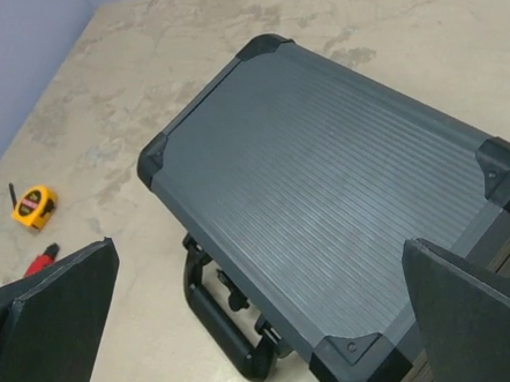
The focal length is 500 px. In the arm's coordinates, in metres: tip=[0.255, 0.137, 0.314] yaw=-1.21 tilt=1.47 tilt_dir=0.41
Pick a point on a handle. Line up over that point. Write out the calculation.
Handle: at (253, 359)
Where the gripper would land: below the image
Offset right in the image: about -0.140 m
Offset up in the image: about 0.056 m
Image right, in the arm's axes = (cos(yaw), sin(yaw)) = (cos(-1.21), sin(-1.21)) = (0.353, -0.936)
Image up, in the arm's axes = (-sin(yaw), cos(yaw)) = (0.936, 0.353)
Move = offset right * image right + offset up * image up = -0.140 * (0.353, -0.936) + 0.056 * (0.936, 0.353) = (0.003, 0.151) m
Target = tip + move = (0.255, 0.137) + (0.003, 0.151) = (0.258, 0.288) m
Distance to move = sqrt(0.003^2 + 0.151^2) = 0.151 m
Lined up before moving (within 0.02 m)? 0.151 >= 0.02, so no
